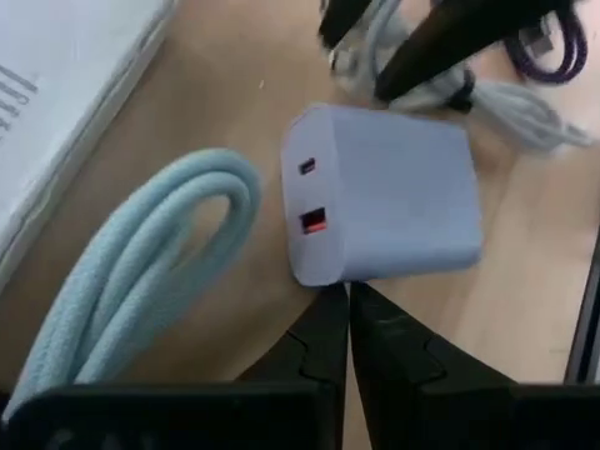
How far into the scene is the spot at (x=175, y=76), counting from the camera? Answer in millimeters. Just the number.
96
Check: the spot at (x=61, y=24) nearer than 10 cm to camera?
Yes
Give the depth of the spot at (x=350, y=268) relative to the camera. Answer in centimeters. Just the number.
8.3
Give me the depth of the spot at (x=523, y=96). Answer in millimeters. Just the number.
152
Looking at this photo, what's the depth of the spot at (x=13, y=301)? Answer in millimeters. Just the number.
73
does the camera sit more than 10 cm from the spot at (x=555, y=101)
Yes
